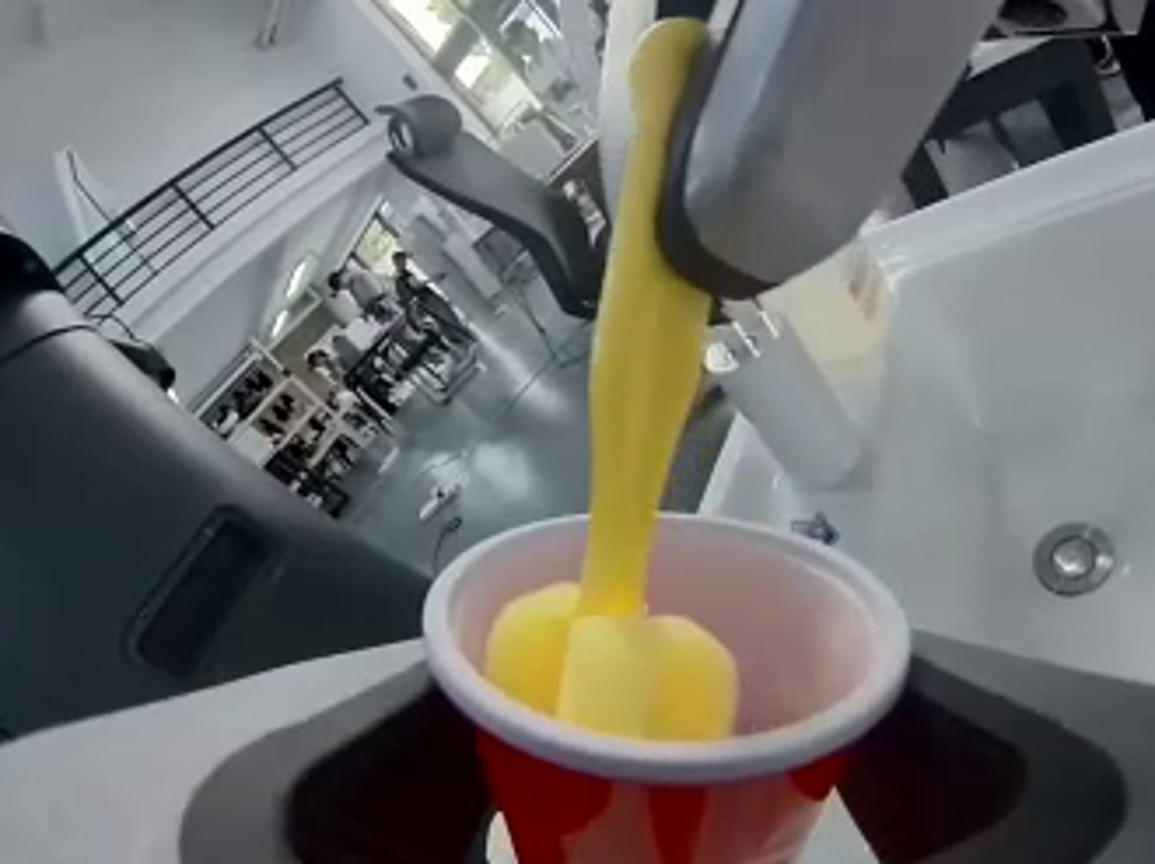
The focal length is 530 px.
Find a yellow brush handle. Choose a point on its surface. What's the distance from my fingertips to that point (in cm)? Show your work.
Where the fingertips would meet: at (690, 611), depth ≈ 11.0 cm
Yellow brush handle: at (649, 313), depth ≈ 6.9 cm
Ahead = object depth − fingertip depth = 6.9 − 11.0 = -4.1 cm
Right of the fingertips ≈ -0.9 cm
Down from the fingertips ≈ -6.1 cm
Straight-line distance = √(ahead² + right² + down²) = √((-4.1)² + (-0.9)² + (-6.1)²) = 7.4 cm
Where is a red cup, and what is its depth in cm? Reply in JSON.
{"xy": [656, 848], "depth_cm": 6.3}
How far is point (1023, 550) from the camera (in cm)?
34.2
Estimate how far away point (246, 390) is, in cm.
447.4
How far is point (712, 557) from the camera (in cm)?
10.9
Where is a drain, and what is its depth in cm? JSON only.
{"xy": [1076, 557], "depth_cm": 31.3}
